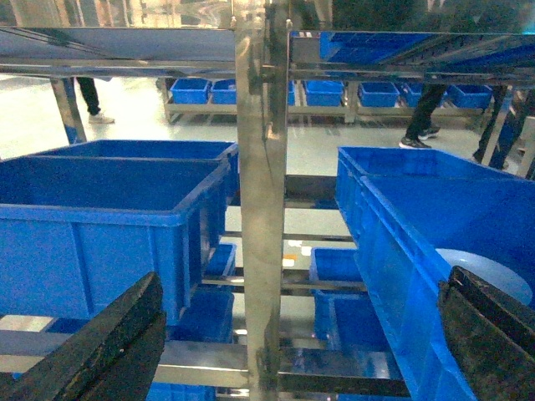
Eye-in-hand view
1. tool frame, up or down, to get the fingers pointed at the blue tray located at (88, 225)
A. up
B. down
B
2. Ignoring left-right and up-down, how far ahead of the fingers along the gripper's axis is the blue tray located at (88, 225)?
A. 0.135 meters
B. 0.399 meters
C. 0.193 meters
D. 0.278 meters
D
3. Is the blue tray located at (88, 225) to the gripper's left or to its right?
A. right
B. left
B
